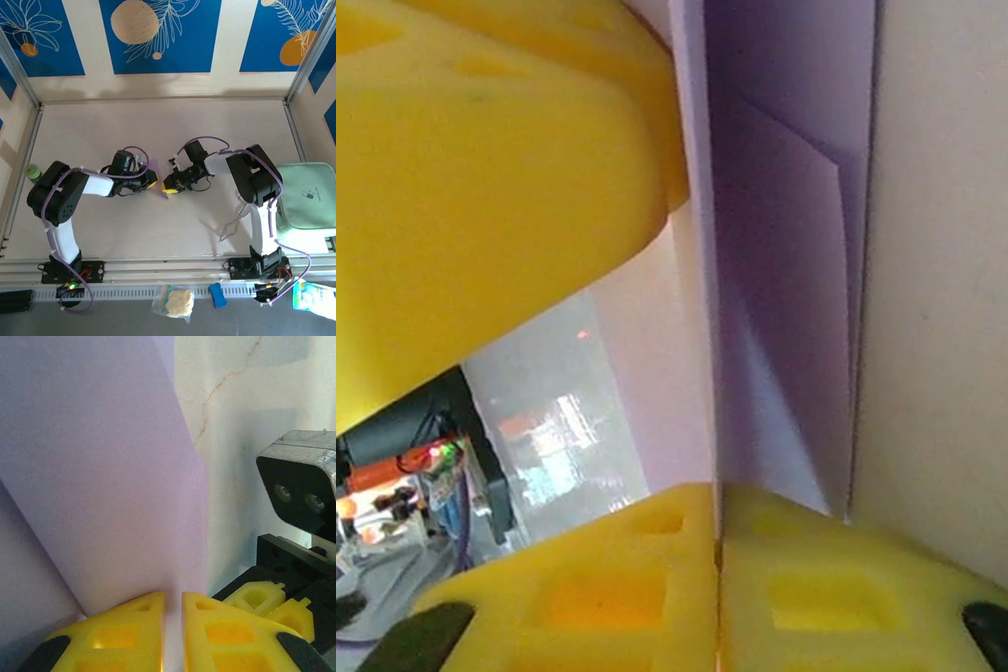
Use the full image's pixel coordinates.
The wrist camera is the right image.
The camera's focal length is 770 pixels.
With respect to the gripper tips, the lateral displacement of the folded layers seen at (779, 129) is 5 millimeters to the right.
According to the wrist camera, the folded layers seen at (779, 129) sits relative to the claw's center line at 48 millimeters up.
